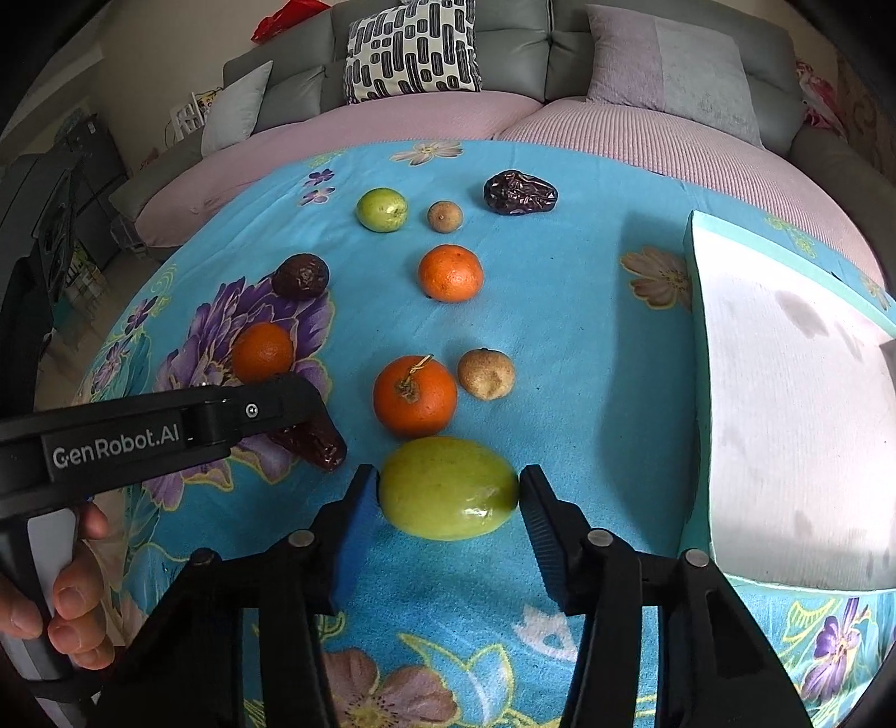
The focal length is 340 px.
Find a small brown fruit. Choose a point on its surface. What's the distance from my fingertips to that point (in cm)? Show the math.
Where the fingertips would meet: at (449, 479), depth ≈ 12.9 cm
Small brown fruit: at (486, 372), depth ≈ 14.4 cm
Forward = object depth − fingertip depth = 14.4 − 12.9 = 1.5 cm
Right of the fingertips ≈ 1.6 cm
Down from the fingertips ≈ -4.2 cm
Distance = √(forward² + right² + down²) = √(1.5² + 1.6² + (-4.2)²) = 4.7 cm
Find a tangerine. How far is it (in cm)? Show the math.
Position in the image: (415, 392)
Opposite edges: (372, 398), (456, 394)
Size in pixels = √((456 − 372)² + (398 − 394)²) = 84 px
Actual size ≈ 3.5 cm
Distance from the camera = focal length × actual size / size in pixels = 340 × 3.5 / 84 = 14.2 cm
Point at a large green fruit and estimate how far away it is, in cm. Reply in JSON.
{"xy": [443, 489], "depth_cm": 10.7}
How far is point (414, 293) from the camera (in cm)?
20.1
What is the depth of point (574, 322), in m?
0.172
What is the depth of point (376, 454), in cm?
14.7
